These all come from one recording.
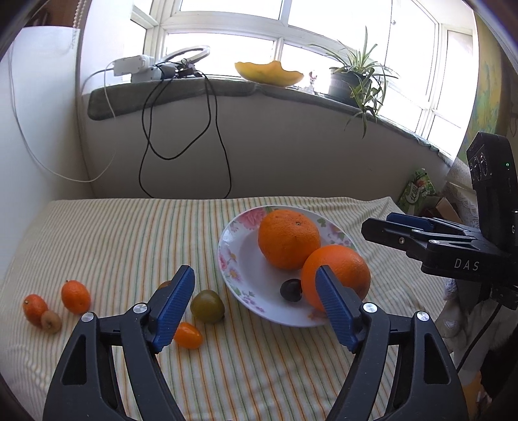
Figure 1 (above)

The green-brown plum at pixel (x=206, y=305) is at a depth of 0.16 metres.
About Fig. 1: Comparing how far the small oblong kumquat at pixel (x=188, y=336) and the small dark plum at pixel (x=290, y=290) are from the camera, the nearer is the small oblong kumquat.
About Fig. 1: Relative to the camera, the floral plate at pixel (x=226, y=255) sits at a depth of 0.21 metres.
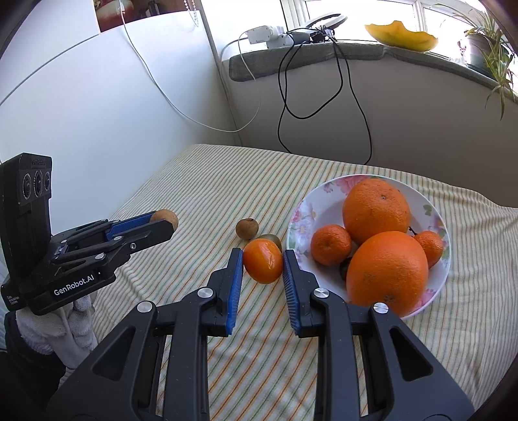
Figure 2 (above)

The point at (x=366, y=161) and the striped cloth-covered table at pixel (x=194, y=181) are 0.42 metres apart.
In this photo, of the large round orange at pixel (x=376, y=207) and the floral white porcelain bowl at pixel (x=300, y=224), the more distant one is the floral white porcelain bowl.
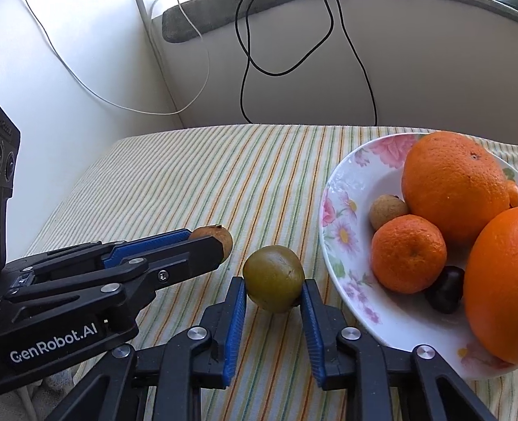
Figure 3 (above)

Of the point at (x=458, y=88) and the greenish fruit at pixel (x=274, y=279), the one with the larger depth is the point at (x=458, y=88).
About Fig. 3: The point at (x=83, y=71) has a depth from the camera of 0.30 metres.
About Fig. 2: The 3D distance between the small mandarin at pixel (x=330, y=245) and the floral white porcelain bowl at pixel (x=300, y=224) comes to 0.05 metres.
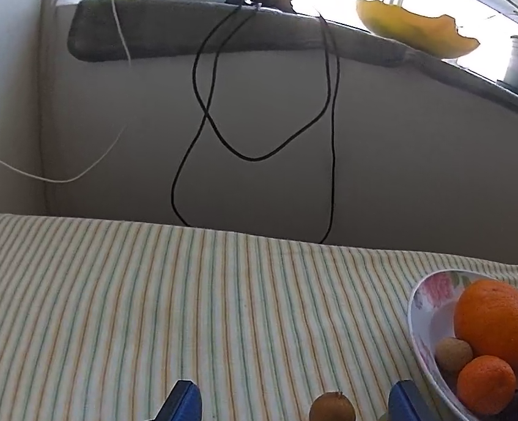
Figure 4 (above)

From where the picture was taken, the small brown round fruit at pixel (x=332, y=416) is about 0.17 metres away.
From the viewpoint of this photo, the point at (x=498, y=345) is 0.19 metres away.
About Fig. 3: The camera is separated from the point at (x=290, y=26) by 0.33 metres.
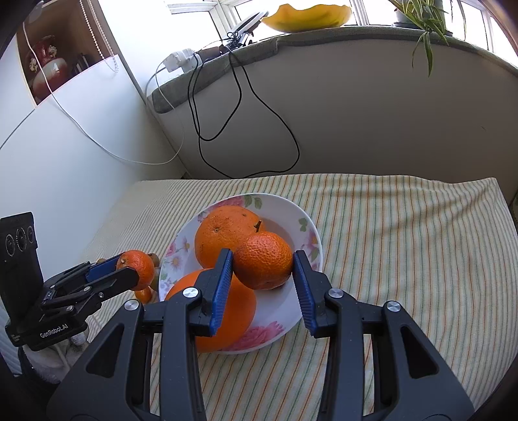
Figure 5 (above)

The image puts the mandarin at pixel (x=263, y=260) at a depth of 0.10 metres.
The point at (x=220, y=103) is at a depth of 0.43 metres.
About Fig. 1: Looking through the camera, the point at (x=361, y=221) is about 0.34 metres away.
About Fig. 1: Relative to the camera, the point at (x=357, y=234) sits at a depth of 0.32 metres.
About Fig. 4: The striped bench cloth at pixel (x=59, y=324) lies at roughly 0.21 metres from the camera.
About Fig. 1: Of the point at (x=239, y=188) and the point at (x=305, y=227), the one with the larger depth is the point at (x=239, y=188).
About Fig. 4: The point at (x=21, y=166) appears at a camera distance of 0.41 metres.
